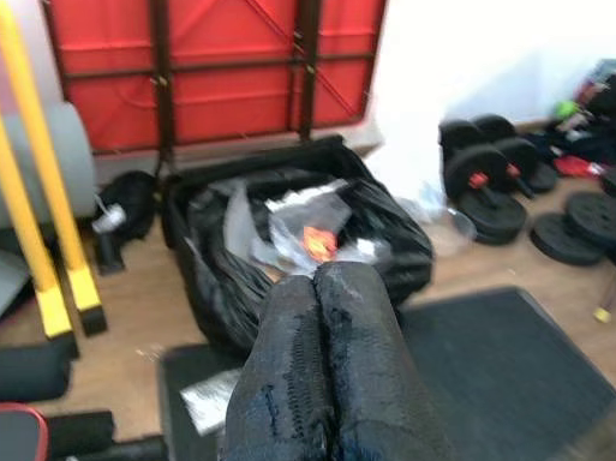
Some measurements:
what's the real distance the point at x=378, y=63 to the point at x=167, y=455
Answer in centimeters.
They're about 117.1 cm apart.

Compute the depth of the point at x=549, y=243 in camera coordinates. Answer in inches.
Roughly 54.9 in from the viewpoint.

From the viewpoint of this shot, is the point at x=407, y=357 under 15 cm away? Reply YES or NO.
YES

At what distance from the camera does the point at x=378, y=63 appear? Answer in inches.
Around 57.2 in.

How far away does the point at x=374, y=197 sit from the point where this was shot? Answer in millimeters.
It's roughly 1101 mm from the lens.

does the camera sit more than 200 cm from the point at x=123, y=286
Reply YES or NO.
NO

